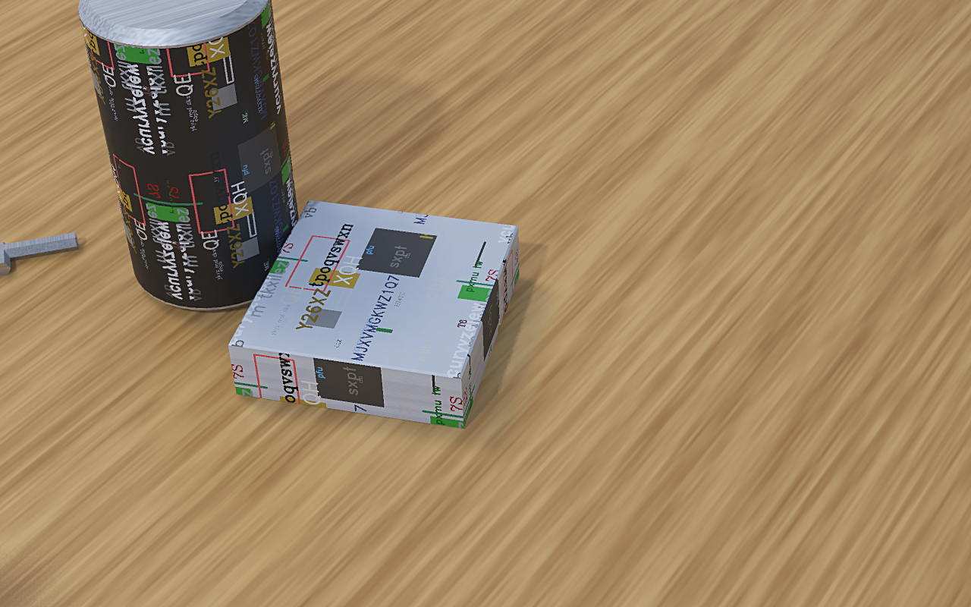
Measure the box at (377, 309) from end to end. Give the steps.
Real size ~ 8.8 cm
Endpoints: (258, 292), (499, 328)
Size in pixels = sqrt((499 - 258)**2 + (328 - 292)**2) = 244 px
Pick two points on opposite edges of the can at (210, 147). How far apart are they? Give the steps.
Real size ~ 6.4 cm
Endpoints: (110, 160), (288, 137)
Size in pixels = sqrt((288 - 110)**2 + (160 - 137)**2) = 179 px
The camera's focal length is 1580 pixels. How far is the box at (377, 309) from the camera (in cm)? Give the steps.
Depth = focal length * real size / size in pixels = 1580 * 8.8 / 244 = 57.0 cm
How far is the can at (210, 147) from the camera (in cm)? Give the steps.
Depth = focal length * real size / size in pixels = 1580 * 6.4 / 179 = 56.5 cm
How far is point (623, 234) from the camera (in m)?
0.633
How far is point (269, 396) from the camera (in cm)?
56.1
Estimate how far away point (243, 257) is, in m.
0.585
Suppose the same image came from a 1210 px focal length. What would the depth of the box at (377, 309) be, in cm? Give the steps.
Depth = focal length * real size / size in pixels = 1210 * 8.8 / 244 = 43.6 cm
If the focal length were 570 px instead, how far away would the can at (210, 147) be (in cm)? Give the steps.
Depth = focal length * real size / size in pixels = 570 * 6.4 / 179 = 20.4 cm
